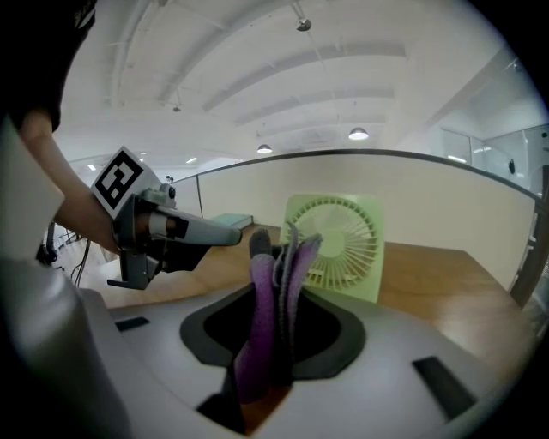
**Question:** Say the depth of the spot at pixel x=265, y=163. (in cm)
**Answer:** About 47.6 centimetres

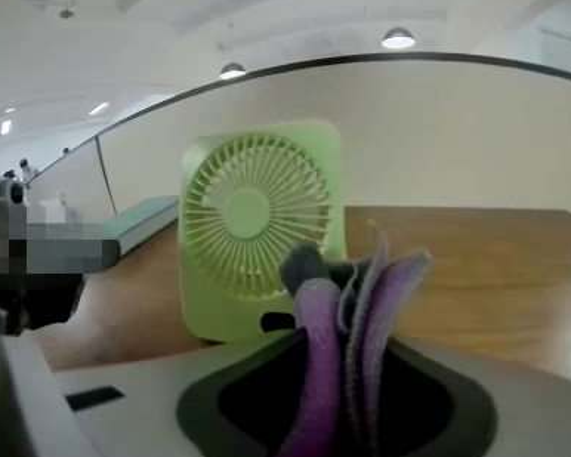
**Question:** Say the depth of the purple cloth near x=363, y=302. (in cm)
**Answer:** About 8.1 centimetres

